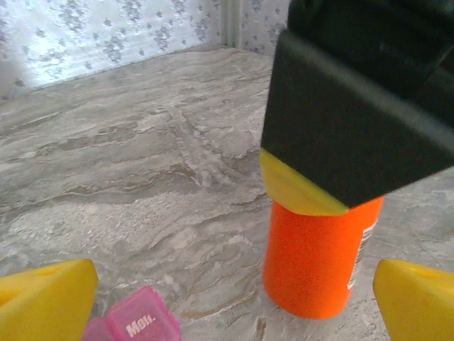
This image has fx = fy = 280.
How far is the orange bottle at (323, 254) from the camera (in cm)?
14.0
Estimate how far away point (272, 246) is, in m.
0.149
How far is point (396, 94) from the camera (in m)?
0.074
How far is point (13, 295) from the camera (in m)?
0.067
